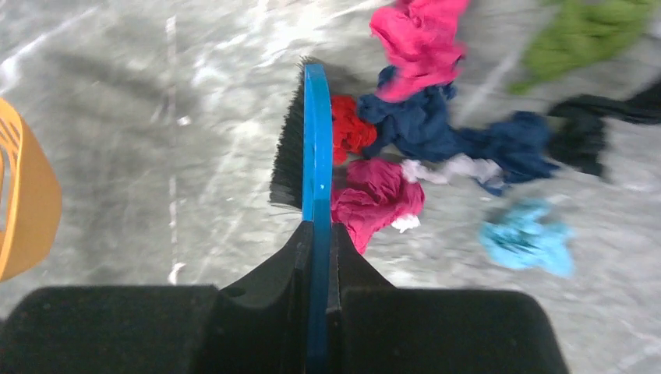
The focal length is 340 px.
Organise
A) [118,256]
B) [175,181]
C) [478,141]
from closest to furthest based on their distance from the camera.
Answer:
1. [478,141]
2. [175,181]
3. [118,256]

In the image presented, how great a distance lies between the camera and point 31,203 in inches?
5.94

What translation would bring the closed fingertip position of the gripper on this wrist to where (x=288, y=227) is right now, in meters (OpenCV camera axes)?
(-0.029, 0.012, 0.096)

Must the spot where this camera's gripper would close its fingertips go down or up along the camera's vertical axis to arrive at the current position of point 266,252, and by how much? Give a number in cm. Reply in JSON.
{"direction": "down", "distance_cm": 3.2}

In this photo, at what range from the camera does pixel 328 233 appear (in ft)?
0.390

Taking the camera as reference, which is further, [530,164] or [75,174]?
[75,174]

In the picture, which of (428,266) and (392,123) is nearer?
(392,123)

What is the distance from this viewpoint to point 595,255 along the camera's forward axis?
8.76 inches

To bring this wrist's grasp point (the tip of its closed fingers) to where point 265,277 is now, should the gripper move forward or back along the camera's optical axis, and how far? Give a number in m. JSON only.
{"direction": "back", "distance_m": 0.066}

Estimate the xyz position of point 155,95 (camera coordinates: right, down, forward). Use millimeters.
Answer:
(-117, -58, 217)

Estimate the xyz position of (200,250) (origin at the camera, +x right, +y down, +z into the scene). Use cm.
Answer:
(-10.7, 5.1, 26.5)

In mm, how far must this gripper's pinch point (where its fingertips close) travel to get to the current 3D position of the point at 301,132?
82

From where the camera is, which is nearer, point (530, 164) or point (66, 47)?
point (530, 164)

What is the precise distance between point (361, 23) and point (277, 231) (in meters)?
0.149

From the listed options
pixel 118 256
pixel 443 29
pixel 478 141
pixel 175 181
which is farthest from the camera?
pixel 118 256

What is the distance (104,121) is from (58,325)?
0.245 meters

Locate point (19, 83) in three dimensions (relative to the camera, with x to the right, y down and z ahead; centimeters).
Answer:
(-21.3, -6.8, 22.6)

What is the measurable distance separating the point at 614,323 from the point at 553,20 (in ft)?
0.717

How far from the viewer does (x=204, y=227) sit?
0.256 meters

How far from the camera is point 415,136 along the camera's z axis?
7.57 inches

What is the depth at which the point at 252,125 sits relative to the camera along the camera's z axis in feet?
0.709

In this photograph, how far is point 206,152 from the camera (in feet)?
0.750

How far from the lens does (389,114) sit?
191 millimetres

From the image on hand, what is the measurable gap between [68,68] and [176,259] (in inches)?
6.02

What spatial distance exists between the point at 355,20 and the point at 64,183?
24.7 cm

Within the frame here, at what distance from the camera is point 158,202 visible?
252mm

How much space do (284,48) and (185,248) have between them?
17.4 centimetres
